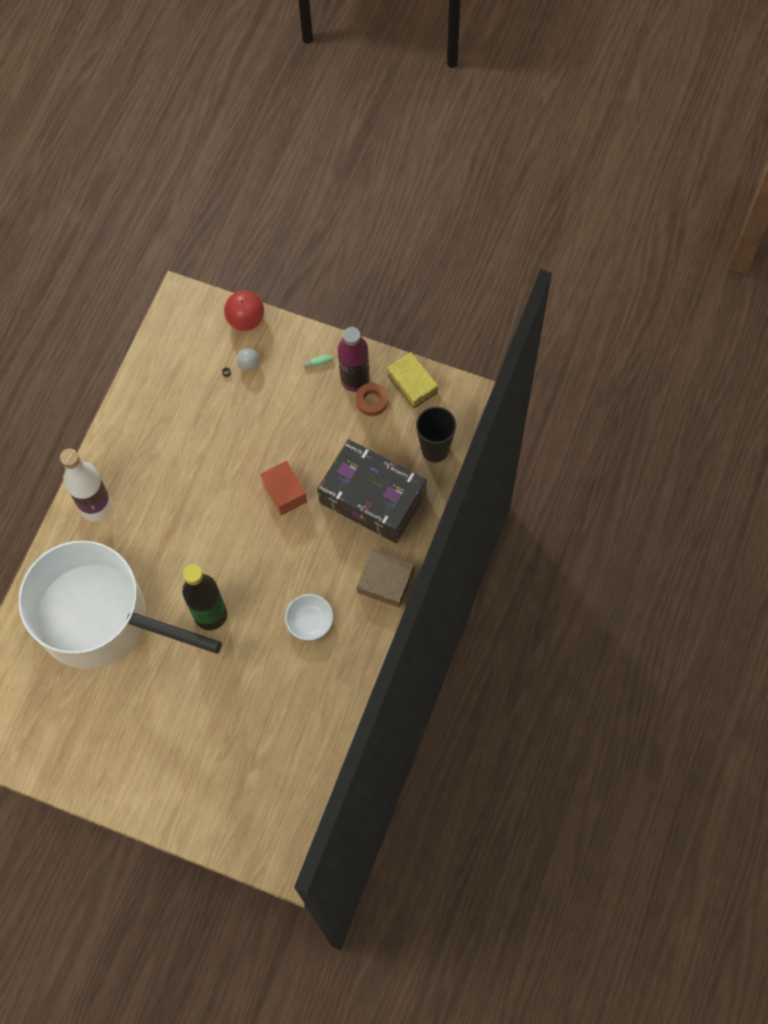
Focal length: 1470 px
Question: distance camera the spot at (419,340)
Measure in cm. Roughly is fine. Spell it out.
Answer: Three hundred forty-nine centimetres.

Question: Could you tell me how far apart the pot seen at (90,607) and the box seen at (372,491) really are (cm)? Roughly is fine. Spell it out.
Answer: Fifty-four centimetres.

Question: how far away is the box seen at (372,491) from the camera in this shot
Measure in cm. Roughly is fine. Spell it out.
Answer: Two hundred sixty centimetres.

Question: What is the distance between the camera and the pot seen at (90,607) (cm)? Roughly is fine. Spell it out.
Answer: Two hundred sixty-one centimetres.

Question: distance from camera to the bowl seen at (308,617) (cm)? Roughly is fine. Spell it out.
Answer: Two hundred fifty-nine centimetres.

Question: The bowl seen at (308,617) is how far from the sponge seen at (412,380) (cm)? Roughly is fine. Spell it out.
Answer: Forty-nine centimetres.

